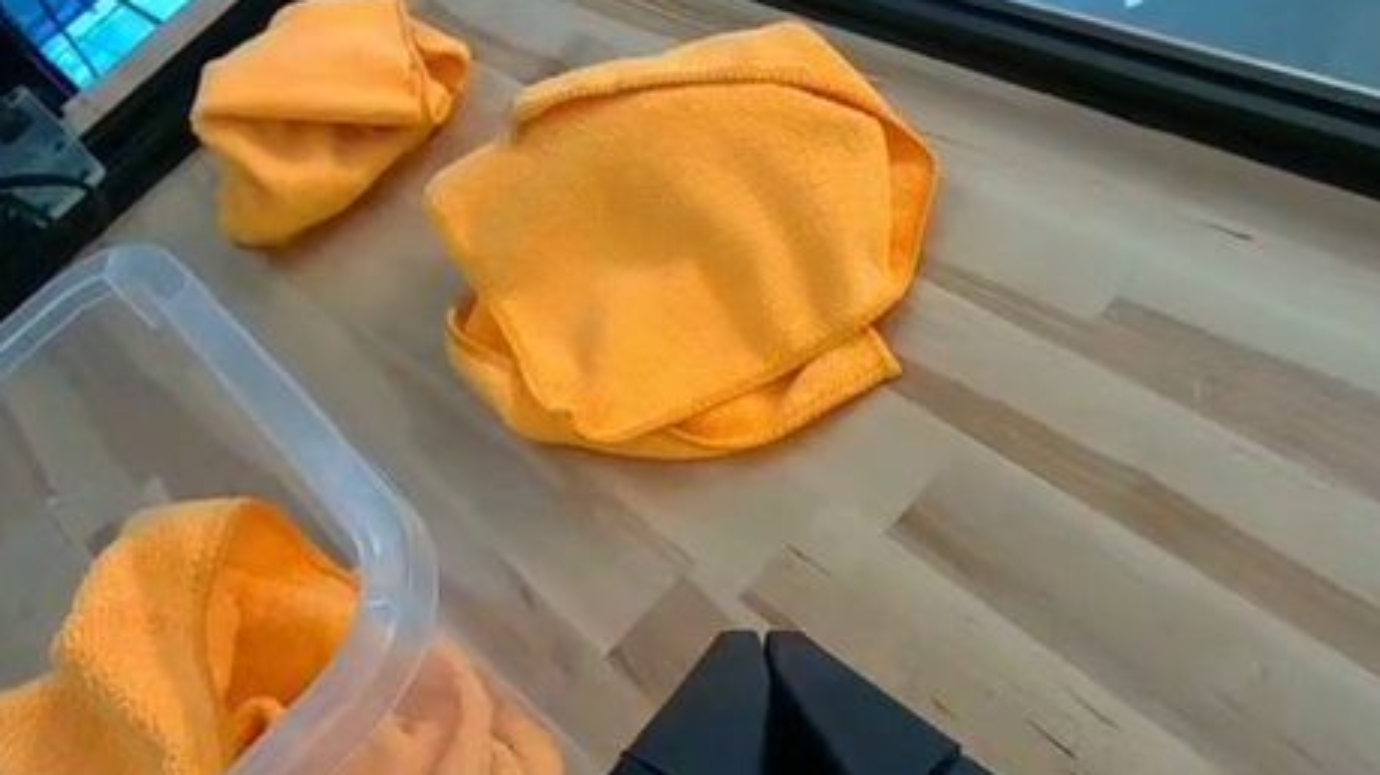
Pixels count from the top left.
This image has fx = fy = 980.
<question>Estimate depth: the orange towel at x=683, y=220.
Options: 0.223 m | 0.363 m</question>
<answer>0.363 m</answer>
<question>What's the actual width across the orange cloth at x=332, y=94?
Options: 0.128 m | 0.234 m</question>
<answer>0.128 m</answer>
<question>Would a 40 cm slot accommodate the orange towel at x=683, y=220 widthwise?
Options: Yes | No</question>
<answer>Yes</answer>
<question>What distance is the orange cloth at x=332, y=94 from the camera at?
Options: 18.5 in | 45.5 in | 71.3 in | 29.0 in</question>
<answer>18.5 in</answer>
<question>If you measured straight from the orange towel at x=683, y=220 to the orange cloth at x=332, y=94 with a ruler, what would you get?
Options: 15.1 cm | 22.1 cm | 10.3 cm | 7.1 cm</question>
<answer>22.1 cm</answer>
